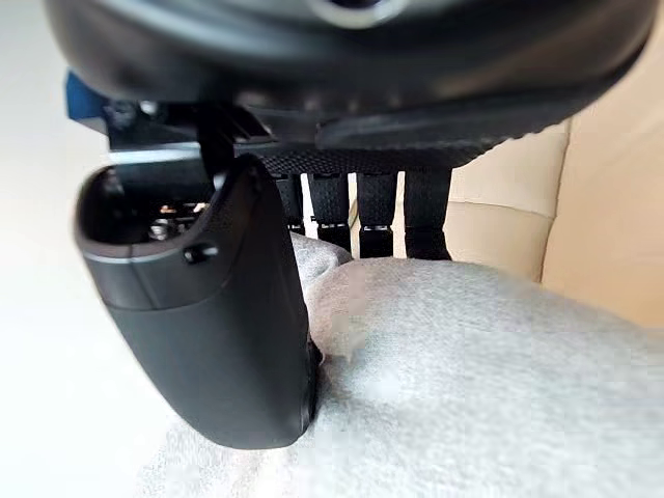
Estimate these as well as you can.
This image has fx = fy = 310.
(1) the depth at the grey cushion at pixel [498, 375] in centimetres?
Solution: 7.7cm
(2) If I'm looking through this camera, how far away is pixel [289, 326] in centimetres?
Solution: 7.2cm
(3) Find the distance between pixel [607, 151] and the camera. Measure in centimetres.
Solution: 45.1cm
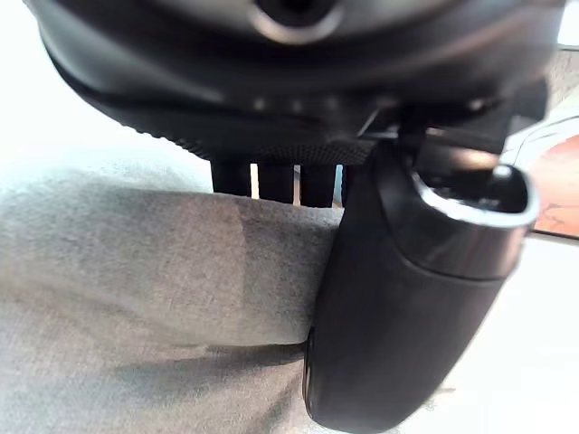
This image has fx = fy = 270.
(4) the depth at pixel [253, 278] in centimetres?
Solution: 6.8cm
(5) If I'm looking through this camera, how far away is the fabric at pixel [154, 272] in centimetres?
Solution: 7.1cm
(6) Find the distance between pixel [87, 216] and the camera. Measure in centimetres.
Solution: 7.2cm
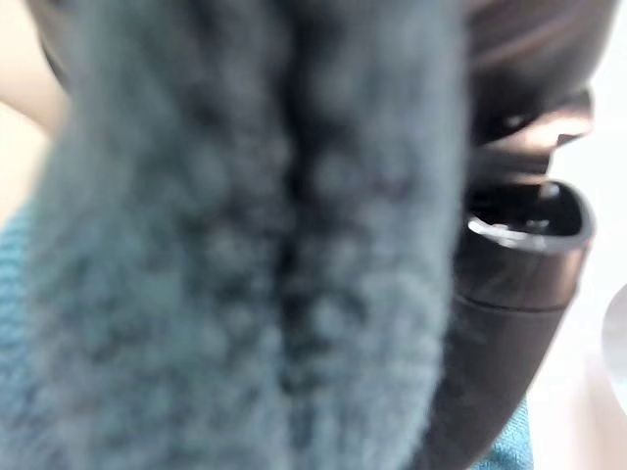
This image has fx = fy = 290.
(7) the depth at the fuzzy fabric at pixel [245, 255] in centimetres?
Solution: 4.6cm
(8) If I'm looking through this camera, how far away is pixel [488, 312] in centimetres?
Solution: 4.9cm
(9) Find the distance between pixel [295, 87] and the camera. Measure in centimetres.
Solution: 4.0cm
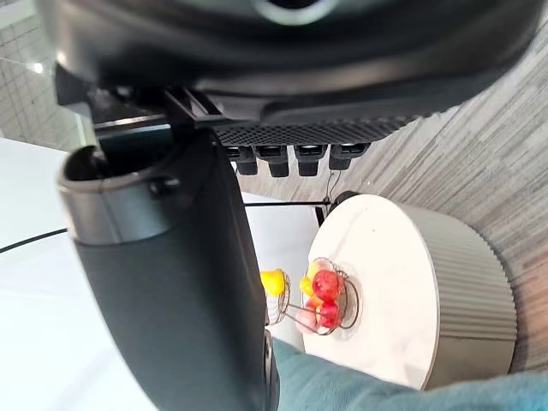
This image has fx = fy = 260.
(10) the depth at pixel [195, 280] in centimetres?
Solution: 5.5cm
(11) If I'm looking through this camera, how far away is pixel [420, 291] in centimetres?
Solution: 53.5cm
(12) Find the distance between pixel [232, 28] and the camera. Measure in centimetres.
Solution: 4.2cm
